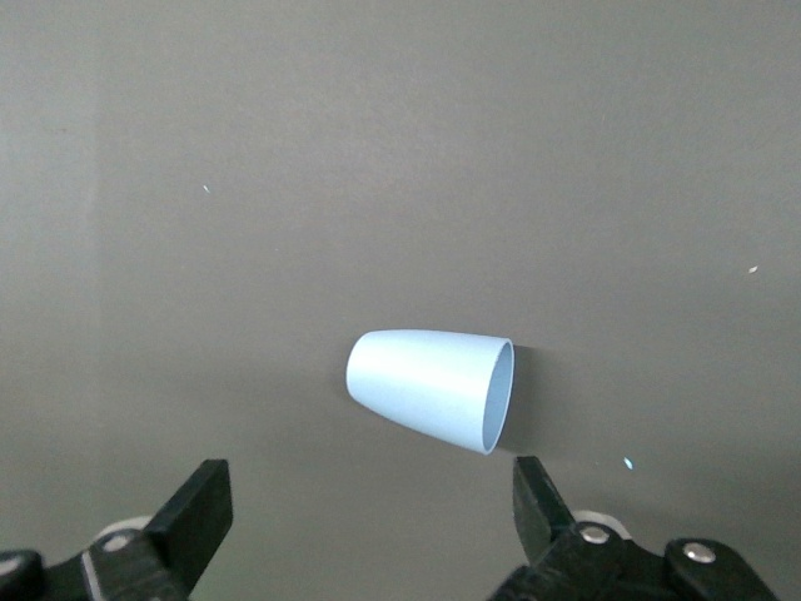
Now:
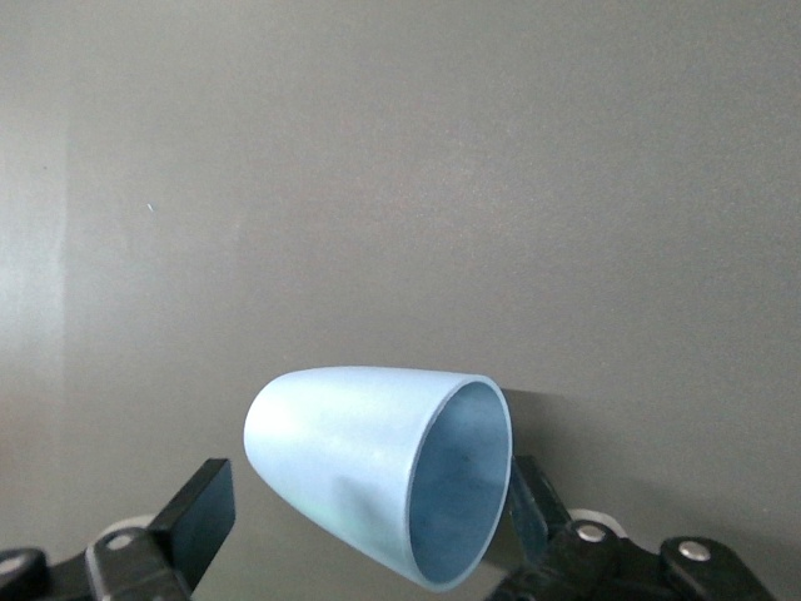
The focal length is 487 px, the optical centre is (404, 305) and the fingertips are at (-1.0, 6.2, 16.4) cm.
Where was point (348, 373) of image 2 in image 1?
[426, 335]
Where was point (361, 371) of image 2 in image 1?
[433, 334]
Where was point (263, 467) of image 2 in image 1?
[367, 400]
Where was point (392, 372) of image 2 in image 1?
[456, 336]
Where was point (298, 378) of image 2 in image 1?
[387, 336]
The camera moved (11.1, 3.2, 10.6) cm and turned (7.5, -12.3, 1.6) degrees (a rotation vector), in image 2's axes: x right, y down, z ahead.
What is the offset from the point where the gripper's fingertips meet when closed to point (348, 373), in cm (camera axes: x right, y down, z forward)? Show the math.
Match in image 1: (426, 335)
Lens distortion: small
Without the rotation = (426, 335) rotated by (-7.5, 12.3, -1.6) degrees = (537, 400)
Shift in x = 537 - 348 = 189 px
Pixels from centre = 537 - 404 = 133 px
Depth = (focal length * move right - pixels from centre * move ahead) / shift = (487 * 11.1 - 133 * 10.6) / 189 = (5405.7 - 1409.8) / 189 = 3995.9 / 189 = 21.1 cm
Right of the camera = (x - centre x) * depth / focal length = (348 - 404) * 21.1 / 487 = -2.4 cm
Down from the camera = (y - centre y) * depth / focal length = (373 - 305) * 21.1 / 487 = 2.9 cm
From the fingertips = (right, down, depth) - fingertips = (-2.4, 2.9, 21.1) - (-1.0, 6.2, 16.4) = (-1.4, -3.3, 4.7) cm
Between the fingers? no
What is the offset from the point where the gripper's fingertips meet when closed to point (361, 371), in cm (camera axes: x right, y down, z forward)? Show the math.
Match in image 1: (433, 334)
Lens distortion: small
Without the rotation = (433, 334) rotated by (-7.5, 12.3, -1.6) degrees = (544, 399)
Shift in x = 544 - 361 = 183 px
Pixels from centre = 544 - 404 = 140 px
Depth = (focal length * move right - pixels from centre * move ahead) / shift = (487 * 11.1 - 140 * 10.6) / 183 = (5405.7 - 1484) / 183 = 3921.7 / 183 = 21.4 cm
Right of the camera = (x - centre x) * depth / focal length = (361 - 404) * 21.4 / 487 = -1.9 cm
Down from the camera = (y - centre y) * depth / focal length = (371 - 305) * 21.4 / 487 = 2.9 cm
From the fingertips = (right, down, depth) - fingertips = (-1.9, 2.9, 21.4) - (-1.0, 6.2, 16.4) = (-0.9, -3.3, 5.0) cm
Between the fingers? no
